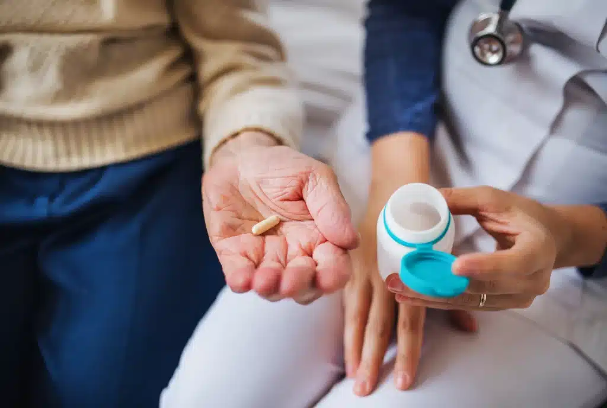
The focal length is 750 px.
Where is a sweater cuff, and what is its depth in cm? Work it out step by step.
Location: (255, 118)
Endpoints: (204, 130), (302, 108)
Span in pixels = sqrt((302 - 204)^2 + (130 - 108)^2) = 100 px
Real span: about 8.8 cm
Depth = focal length * real span / span in pixels = 750 * 8.8 / 100 = 66.0 cm
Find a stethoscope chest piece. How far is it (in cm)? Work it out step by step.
Location: (496, 39)
Endpoints: (470, 30), (523, 47)
Span in pixels = sqrt((523 - 470)^2 + (47 - 30)^2) = 56 px
Real span: about 4.3 cm
Depth = focal length * real span / span in pixels = 750 * 4.3 / 56 = 57.6 cm
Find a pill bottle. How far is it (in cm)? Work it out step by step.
Location: (419, 241)
Endpoints: (402, 186), (436, 297)
Span in pixels = sqrt((436 - 402)^2 + (297 - 186)^2) = 116 px
Real span: about 7.6 cm
Depth = focal length * real span / span in pixels = 750 * 7.6 / 116 = 49.1 cm
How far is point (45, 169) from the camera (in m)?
0.632
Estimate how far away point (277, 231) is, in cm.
53.8
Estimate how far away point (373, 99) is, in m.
0.685
